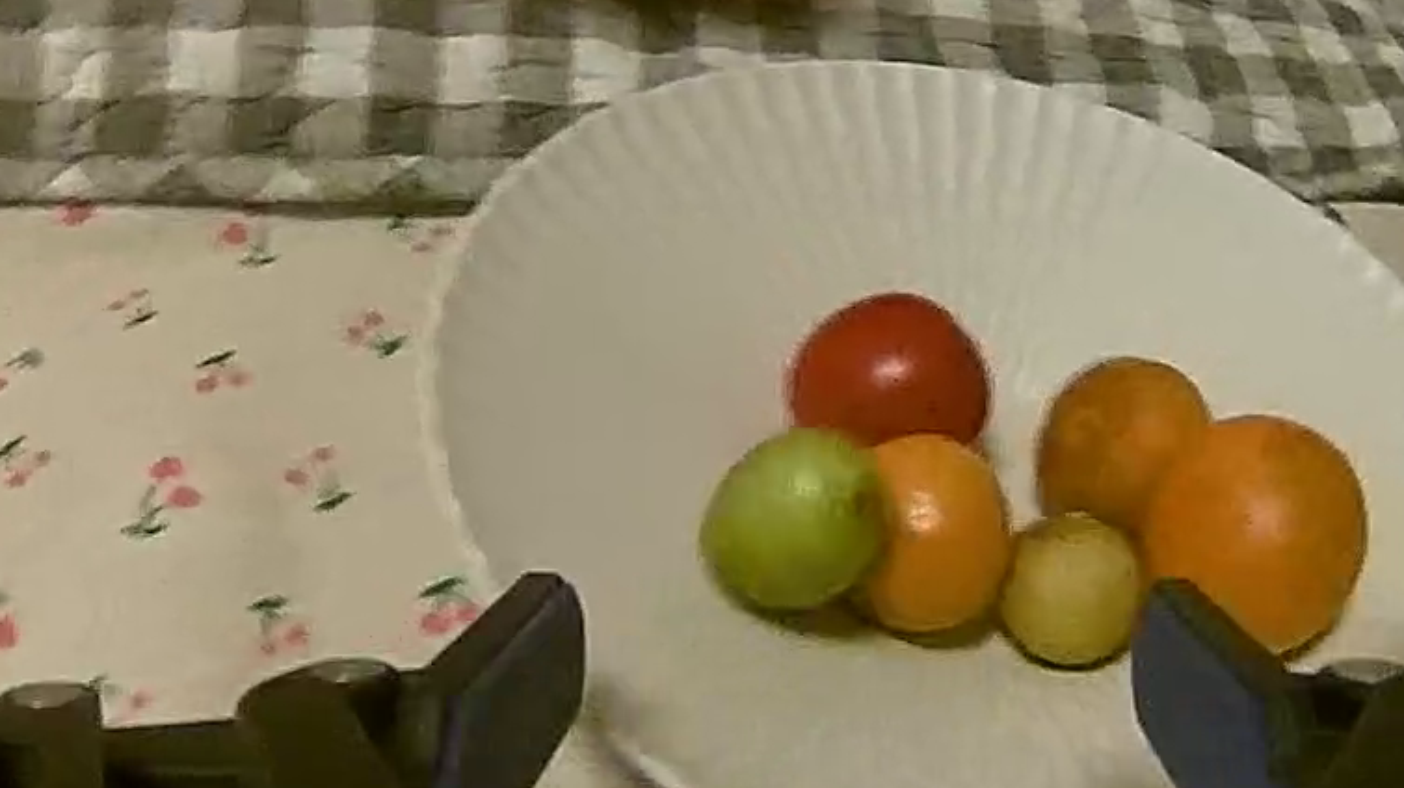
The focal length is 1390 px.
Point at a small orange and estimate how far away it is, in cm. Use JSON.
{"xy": [934, 534], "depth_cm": 22.7}
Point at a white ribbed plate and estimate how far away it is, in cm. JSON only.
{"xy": [674, 220], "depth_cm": 27.8}
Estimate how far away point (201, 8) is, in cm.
28.2
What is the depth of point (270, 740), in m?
0.087
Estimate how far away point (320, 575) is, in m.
0.224
